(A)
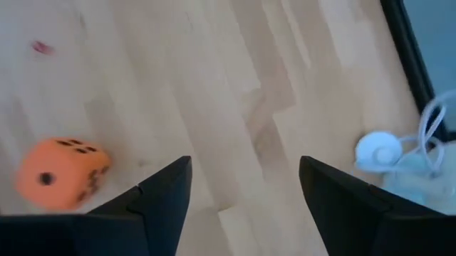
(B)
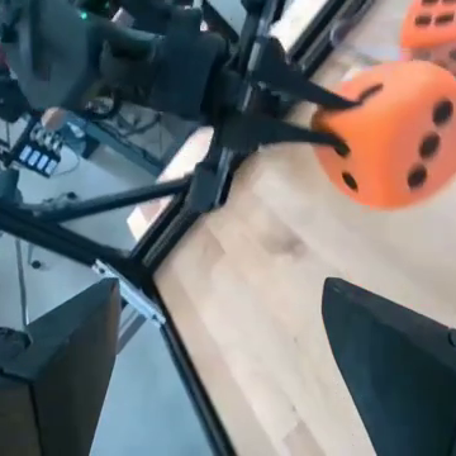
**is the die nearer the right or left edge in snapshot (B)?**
Right.

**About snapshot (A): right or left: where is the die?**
Left.

